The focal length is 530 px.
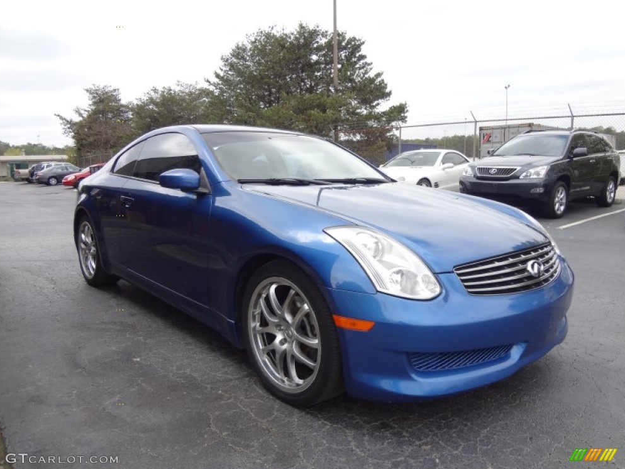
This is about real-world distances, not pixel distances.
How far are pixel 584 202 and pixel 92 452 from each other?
12.6 metres

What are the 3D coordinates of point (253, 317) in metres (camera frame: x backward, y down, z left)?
(-2.80, 0.44, 0.31)

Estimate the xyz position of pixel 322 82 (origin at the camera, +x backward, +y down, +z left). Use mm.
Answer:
(-31799, -9182, -623)

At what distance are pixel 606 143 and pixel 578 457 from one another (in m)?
11.1

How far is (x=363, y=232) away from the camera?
2481mm

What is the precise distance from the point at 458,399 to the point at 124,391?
1761mm

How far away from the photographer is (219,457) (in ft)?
7.27

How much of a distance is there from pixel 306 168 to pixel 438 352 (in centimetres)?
183

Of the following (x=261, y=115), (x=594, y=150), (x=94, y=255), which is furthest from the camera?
(x=261, y=115)

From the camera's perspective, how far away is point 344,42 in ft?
114

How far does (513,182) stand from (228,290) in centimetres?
775

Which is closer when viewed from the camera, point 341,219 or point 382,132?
point 341,219

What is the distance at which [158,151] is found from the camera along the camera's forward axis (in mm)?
4041

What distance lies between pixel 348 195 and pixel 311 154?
3.02 feet

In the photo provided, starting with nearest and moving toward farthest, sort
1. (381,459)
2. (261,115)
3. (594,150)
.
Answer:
1. (381,459)
2. (594,150)
3. (261,115)

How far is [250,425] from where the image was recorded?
8.11 ft

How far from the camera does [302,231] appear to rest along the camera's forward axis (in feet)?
8.31

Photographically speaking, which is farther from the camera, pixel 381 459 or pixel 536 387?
pixel 536 387

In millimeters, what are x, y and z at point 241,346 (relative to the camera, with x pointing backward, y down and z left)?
(-2955, 629, 397)

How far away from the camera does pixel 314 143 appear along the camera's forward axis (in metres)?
4.18

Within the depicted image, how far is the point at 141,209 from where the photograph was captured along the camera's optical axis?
3.84m

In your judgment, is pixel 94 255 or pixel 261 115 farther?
pixel 261 115

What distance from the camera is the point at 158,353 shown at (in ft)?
11.1
